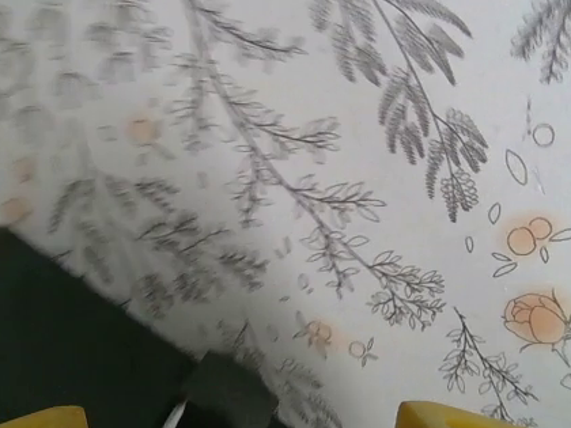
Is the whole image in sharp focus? No, the left side is blurry.
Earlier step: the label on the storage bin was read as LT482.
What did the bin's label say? LT482
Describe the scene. A pale surface printed with grey leafy branches and soft orange flowers and berries fills most of the view. A dark, blurry object comes in from the lower left. Yellow gripper tips show at the bottom edge.
Depth estimate for the surface at (129, 72), please. Tell me briefly. Roughly 7.2 in from the viewpoint.
Tell me the distance from the camera to the surface at (117, 208). Tell me briefly. I'd say 7.7 in.
I need to know: is the point at (230, 400) over 3.5 in from the camera? Yes.
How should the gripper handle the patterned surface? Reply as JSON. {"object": "patterned surface", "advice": "touch it lightly and avoid dragging the gripper tips across it"}
From the surface at (430, 416), how far is the point at (230, 400)? Tell me briefly. I'd say 4.0 in.
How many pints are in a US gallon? 8 pints
